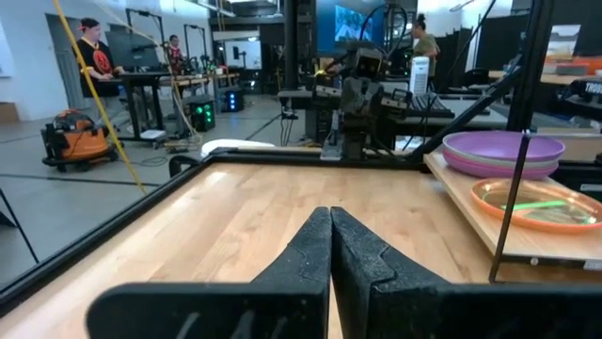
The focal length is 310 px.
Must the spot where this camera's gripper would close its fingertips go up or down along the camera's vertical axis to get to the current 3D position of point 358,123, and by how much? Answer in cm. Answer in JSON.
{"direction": "up", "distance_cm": 13.3}

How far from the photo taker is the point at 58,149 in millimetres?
3248

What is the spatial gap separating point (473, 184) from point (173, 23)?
525.5cm

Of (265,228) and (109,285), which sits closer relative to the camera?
(109,285)

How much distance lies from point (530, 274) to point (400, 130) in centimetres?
76.3

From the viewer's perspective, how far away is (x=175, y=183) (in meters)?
0.630

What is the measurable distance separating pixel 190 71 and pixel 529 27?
457.9 cm

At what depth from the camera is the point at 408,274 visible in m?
0.062

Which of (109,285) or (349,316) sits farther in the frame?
(109,285)

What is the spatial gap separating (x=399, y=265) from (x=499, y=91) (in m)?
0.739

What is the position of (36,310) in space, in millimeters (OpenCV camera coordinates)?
(-279, 144, 316)

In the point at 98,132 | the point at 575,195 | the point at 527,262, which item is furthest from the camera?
the point at 98,132

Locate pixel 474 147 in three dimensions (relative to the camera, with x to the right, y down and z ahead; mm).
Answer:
(358, -52, 634)

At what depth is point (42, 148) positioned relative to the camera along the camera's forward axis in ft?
12.917

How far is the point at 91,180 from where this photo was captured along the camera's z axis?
2.983 m

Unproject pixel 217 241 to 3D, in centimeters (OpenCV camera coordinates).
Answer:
(-12.5, 10.0, 44.3)

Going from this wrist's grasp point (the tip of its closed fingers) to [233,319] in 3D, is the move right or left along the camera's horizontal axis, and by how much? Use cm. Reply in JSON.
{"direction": "left", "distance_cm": 1.8}

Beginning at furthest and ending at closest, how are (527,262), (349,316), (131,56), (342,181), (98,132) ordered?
(131,56) → (98,132) → (342,181) → (527,262) → (349,316)

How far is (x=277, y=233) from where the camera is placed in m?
0.465

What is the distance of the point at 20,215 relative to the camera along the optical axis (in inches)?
90.10

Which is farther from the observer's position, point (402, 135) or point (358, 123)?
point (402, 135)

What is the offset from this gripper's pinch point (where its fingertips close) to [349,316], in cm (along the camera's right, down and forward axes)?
(0.2, 1.9, -3.0)

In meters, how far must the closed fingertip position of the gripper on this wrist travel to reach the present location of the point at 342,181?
0.563

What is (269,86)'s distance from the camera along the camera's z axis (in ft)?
16.449

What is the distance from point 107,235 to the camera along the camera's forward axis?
442 mm

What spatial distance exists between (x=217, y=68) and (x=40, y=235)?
3.537 metres

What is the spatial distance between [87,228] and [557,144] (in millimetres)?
2523
